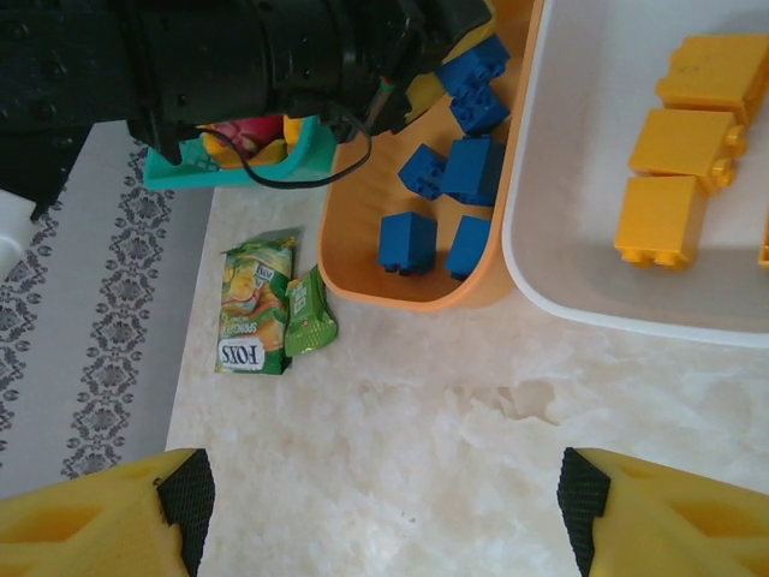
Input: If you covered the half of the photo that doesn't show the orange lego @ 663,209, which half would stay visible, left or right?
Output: right
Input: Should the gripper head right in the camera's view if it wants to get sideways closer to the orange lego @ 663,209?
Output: yes
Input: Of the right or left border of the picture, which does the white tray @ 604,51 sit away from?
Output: left
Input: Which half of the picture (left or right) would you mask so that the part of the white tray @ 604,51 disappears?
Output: right
